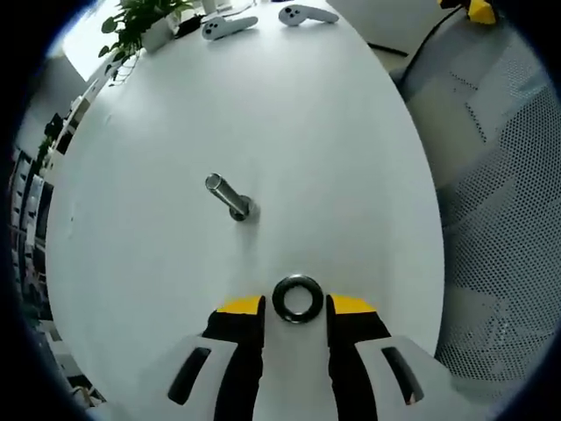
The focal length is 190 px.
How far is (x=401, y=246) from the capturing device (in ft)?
0.429

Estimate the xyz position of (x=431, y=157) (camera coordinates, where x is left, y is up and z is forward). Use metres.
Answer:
(-0.156, 0.063, 0.159)

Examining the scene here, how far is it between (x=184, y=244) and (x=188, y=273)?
1.01 inches

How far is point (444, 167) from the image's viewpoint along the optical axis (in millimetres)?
149

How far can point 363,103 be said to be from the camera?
16.9cm

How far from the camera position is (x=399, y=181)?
0.474 feet

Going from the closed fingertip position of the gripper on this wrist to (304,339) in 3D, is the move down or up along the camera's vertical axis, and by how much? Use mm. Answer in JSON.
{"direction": "down", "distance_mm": 46}

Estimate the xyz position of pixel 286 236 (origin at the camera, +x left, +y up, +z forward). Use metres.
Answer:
(0.005, -0.017, 0.139)

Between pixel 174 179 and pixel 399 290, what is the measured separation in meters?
0.229

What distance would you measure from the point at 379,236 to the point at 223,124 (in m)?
0.185

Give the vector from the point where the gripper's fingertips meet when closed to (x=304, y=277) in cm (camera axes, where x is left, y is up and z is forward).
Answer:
(-1.1, 0.4, 0.4)

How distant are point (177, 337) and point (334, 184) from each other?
7.88 inches

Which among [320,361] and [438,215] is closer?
[320,361]

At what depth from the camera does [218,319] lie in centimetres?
7.4

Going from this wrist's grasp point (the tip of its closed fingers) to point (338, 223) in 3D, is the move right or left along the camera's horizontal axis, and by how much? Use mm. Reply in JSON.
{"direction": "right", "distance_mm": 38}

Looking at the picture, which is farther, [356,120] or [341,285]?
[356,120]

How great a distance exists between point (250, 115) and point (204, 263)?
0.493 feet

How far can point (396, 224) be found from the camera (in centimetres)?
13.5

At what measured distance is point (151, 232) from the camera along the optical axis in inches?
5.75

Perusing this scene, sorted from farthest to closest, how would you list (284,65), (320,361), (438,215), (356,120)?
(284,65)
(356,120)
(438,215)
(320,361)

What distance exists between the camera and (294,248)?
136mm

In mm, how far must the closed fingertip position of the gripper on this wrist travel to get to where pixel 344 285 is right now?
41

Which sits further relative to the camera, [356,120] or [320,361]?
[356,120]

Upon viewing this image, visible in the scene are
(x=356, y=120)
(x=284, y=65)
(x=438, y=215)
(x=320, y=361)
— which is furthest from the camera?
(x=284, y=65)

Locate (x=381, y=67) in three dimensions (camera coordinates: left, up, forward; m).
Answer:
(-0.133, 0.217, 0.190)

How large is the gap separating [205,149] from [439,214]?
23.6 centimetres

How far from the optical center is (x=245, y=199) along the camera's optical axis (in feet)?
0.474
